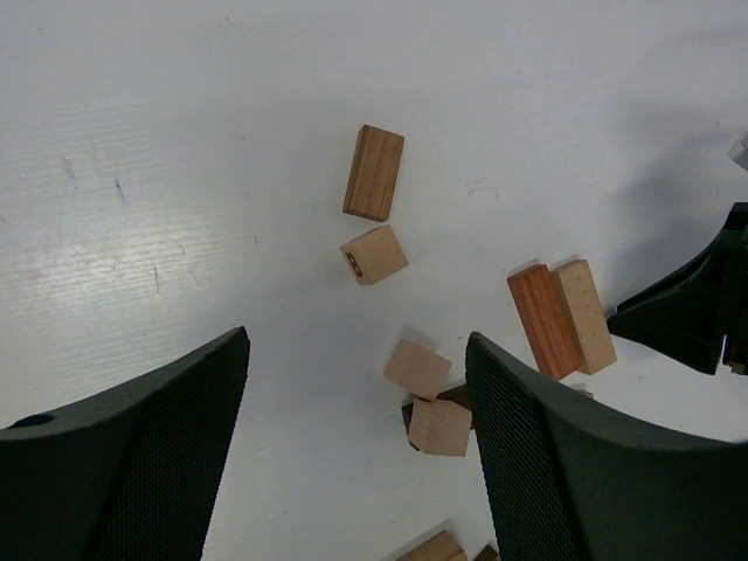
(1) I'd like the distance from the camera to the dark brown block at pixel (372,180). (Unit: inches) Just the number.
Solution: 12.1
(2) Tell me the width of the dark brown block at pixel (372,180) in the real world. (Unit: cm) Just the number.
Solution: 3.1
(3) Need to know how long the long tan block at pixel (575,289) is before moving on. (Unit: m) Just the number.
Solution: 0.089
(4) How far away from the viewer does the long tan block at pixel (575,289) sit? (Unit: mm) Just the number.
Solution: 354
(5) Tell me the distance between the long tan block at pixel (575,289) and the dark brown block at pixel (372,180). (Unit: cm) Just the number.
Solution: 18.1
